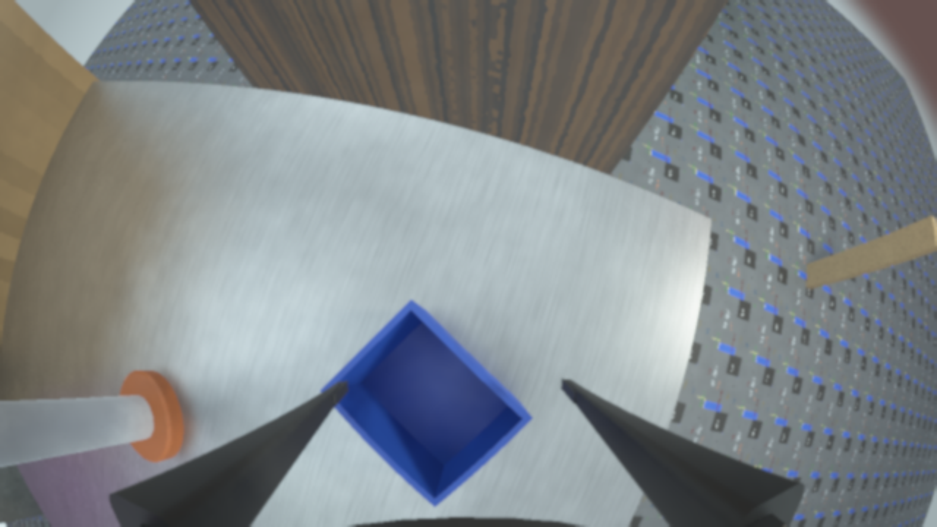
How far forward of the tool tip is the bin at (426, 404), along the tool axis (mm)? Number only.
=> 71
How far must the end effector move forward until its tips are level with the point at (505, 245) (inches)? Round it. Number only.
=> 4
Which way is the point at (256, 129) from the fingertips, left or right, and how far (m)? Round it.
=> left 0.20
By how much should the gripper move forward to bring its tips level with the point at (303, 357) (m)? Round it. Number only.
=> 0.09
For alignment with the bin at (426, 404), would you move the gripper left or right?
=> left
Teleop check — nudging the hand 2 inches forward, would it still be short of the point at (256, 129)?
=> yep
